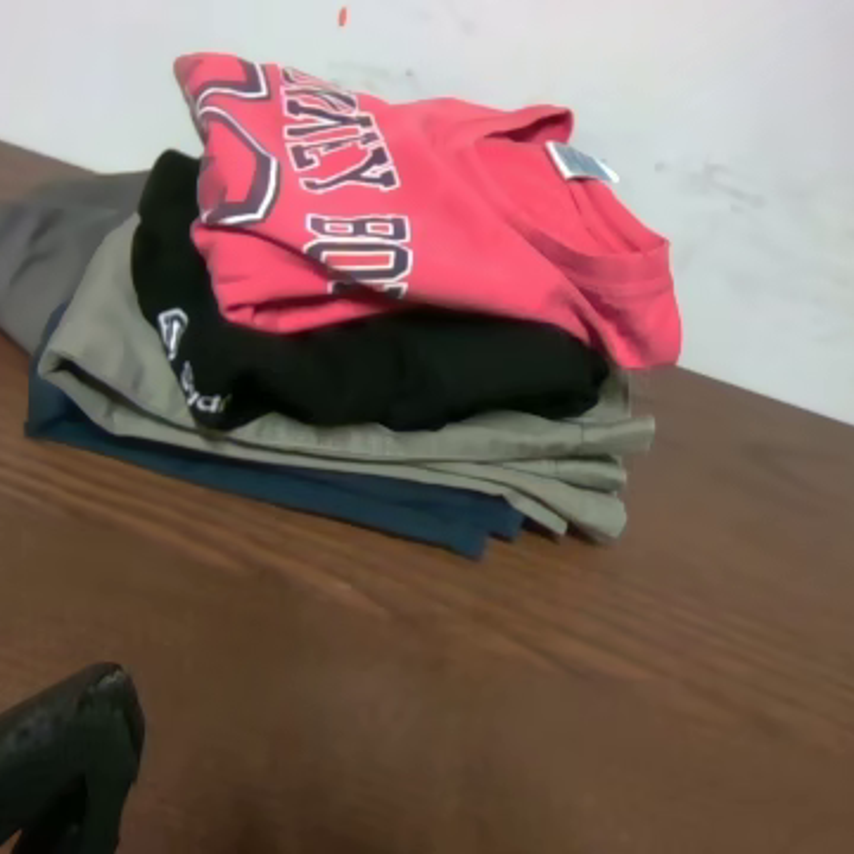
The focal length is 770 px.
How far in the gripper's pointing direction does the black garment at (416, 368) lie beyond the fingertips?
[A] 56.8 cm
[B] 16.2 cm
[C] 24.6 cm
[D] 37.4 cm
C
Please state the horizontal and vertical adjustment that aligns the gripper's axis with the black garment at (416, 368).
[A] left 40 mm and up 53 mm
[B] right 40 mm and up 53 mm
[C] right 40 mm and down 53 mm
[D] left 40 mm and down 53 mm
D
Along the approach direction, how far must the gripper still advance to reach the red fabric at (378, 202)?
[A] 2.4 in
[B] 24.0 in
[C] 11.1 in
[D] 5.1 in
C
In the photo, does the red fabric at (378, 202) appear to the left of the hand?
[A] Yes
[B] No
A
